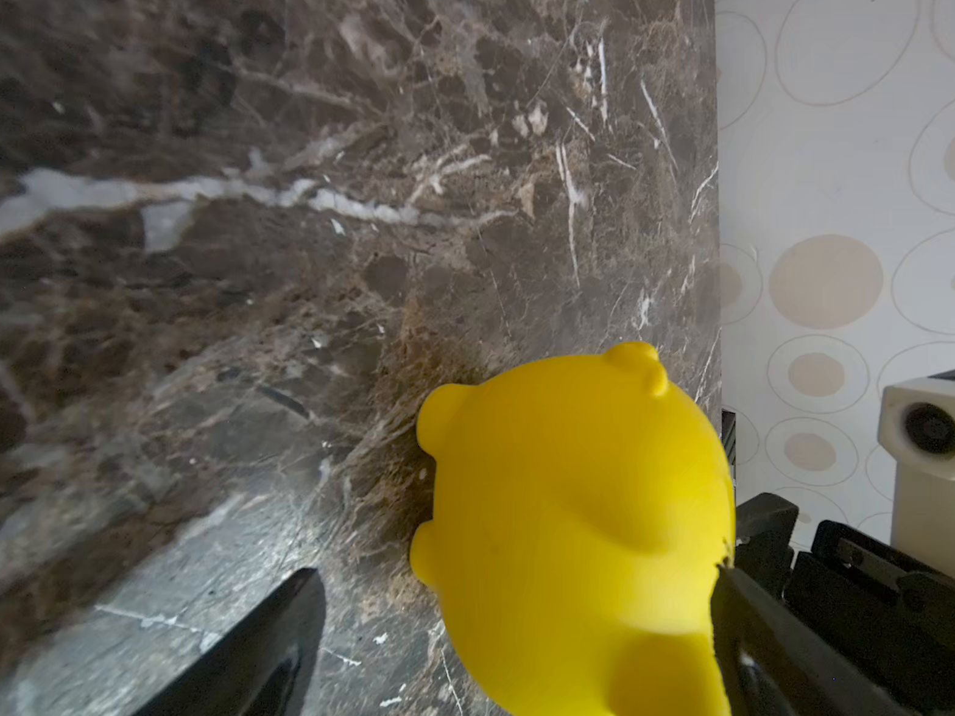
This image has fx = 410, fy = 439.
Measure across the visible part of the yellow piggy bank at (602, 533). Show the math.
Actual size: about 10.9 cm
Edges: (415, 533), (734, 533)
Size in the image = 734 - 415 = 319 px
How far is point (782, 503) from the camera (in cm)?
21.7
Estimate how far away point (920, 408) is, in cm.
16.8
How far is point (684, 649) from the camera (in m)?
0.102
